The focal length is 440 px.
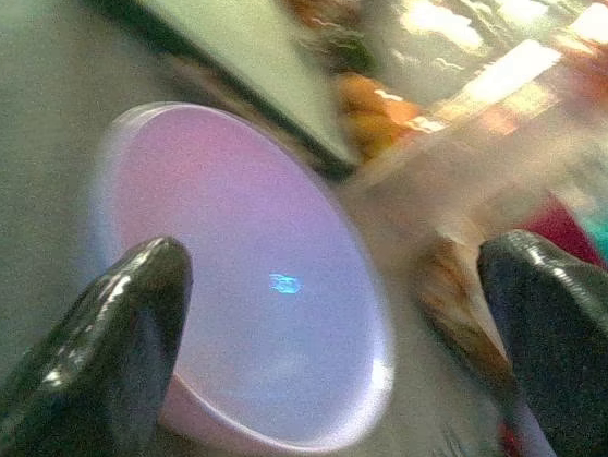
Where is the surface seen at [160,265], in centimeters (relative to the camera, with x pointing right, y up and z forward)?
(-2.7, -0.7, 8.2)

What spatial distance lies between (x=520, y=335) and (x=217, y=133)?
149mm

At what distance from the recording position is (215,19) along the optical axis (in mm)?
341

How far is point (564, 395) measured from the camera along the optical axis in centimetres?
7.2

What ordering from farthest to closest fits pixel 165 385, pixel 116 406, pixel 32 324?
pixel 32 324
pixel 165 385
pixel 116 406

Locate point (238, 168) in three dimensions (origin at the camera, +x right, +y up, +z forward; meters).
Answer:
(-0.032, 0.029, 0.213)

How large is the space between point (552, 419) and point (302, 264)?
6.54 inches

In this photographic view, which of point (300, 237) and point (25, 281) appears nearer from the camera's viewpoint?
point (25, 281)

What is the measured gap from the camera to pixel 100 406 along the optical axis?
0.06 m

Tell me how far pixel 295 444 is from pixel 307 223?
12.7cm

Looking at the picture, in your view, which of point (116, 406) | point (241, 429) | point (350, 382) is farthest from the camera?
point (350, 382)

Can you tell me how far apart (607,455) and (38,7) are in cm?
28.4

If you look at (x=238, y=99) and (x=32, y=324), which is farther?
(x=238, y=99)

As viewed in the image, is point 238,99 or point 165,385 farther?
point 238,99

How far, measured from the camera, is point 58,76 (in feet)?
0.69

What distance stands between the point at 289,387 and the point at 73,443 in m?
0.14

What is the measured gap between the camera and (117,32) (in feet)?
0.87

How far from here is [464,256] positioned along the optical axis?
0.40m

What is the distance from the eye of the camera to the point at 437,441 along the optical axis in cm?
30.2

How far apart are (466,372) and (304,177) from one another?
27.7 cm

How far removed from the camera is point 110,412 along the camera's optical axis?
6.4cm

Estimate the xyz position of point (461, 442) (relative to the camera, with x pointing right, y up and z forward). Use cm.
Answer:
(11.7, -15.9, 32.7)

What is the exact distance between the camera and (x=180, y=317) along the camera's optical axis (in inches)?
3.59
